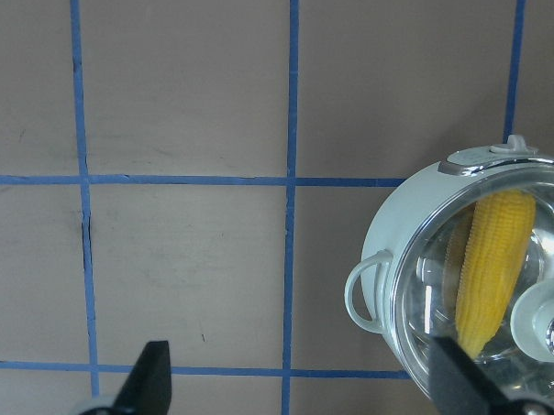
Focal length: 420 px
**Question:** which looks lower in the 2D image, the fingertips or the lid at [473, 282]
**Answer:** the fingertips

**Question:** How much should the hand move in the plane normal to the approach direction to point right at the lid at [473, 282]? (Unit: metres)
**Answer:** 0.193 m to the right; 0.053 m down

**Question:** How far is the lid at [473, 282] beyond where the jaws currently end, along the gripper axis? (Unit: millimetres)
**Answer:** about 248 mm

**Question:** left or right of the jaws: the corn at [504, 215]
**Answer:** right

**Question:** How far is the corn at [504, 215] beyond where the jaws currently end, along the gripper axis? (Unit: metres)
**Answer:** about 0.233 m

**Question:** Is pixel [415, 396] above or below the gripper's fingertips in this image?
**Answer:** below

